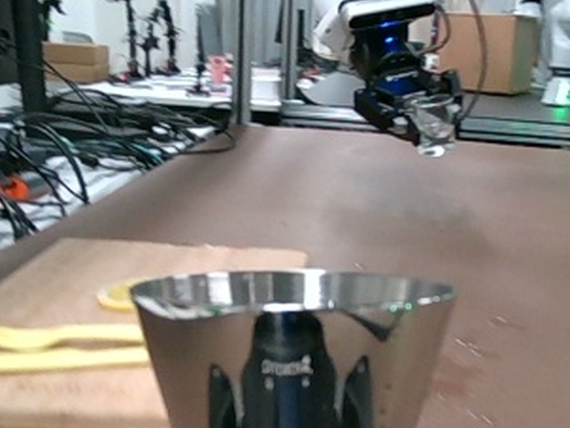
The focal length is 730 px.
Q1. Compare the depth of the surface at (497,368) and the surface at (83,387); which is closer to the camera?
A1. That would be the surface at (83,387).

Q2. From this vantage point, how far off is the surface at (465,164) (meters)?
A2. The surface at (465,164) sits about 1.3m away.

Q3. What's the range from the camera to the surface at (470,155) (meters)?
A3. The surface at (470,155) sits about 1.5m away.

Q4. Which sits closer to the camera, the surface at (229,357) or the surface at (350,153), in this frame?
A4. That's the surface at (229,357).

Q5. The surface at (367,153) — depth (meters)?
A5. That's 1.4m.

